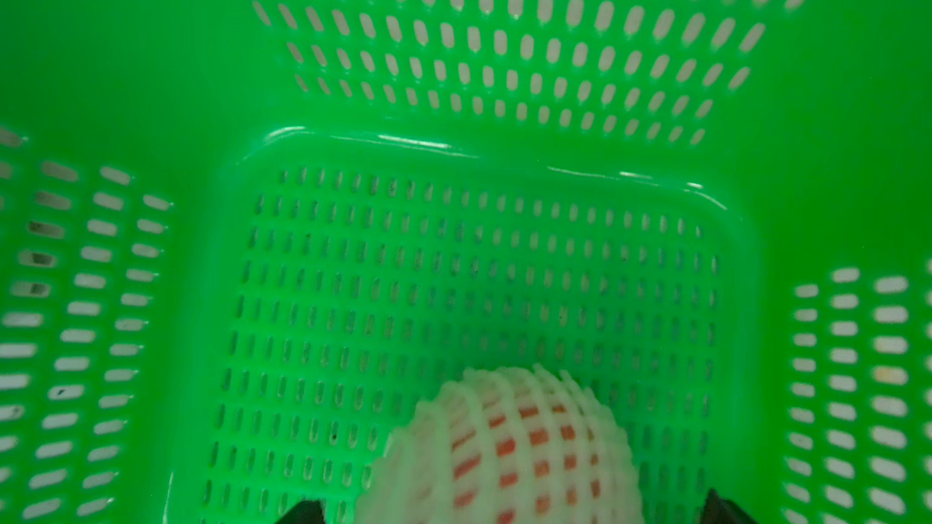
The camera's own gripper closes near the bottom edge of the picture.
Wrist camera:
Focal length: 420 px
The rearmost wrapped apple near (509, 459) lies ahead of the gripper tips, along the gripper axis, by 0.008 m.
